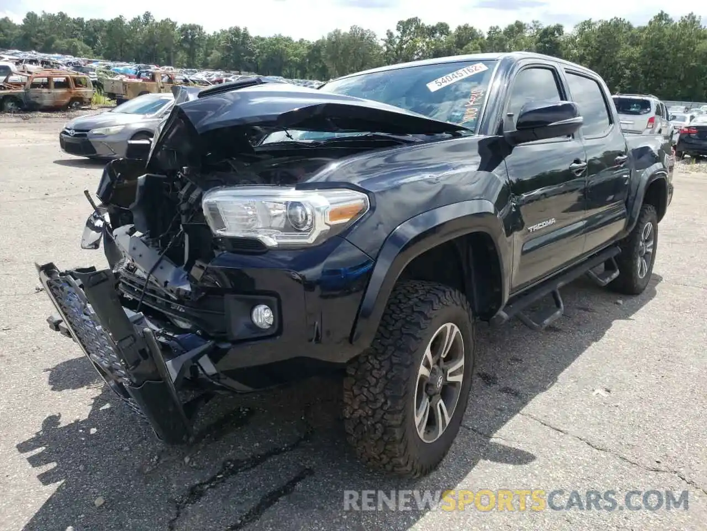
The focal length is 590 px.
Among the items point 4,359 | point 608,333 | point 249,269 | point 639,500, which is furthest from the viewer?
point 608,333

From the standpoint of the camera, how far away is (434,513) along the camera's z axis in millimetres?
2490

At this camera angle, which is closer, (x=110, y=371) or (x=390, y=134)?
(x=110, y=371)

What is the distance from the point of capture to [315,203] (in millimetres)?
2162

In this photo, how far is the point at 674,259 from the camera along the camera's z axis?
6.79 m

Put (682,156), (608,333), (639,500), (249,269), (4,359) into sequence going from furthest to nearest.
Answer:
(682,156), (608,333), (4,359), (639,500), (249,269)

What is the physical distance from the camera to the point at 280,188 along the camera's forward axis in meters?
2.22

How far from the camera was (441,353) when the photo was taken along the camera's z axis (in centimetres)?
269

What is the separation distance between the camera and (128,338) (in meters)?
2.11

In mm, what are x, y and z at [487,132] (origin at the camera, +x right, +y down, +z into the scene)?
(714, -705, 3127)

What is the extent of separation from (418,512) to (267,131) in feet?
6.24

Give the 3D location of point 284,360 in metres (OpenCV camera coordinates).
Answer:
(-0.26, 0.36, 2.23)

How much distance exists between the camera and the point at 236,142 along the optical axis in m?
2.66

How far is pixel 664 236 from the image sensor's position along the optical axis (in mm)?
8031

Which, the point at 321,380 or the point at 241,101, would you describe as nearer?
the point at 241,101

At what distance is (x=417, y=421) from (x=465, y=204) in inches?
38.9

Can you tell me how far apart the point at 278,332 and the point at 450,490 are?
1144 mm

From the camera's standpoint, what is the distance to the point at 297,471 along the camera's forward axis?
271cm

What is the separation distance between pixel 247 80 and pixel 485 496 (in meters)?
2.13

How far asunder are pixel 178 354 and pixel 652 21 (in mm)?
76743

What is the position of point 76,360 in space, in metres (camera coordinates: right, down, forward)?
(-1.76, 0.61, 3.75)

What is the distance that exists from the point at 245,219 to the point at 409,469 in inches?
49.9

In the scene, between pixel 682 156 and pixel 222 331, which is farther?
pixel 682 156
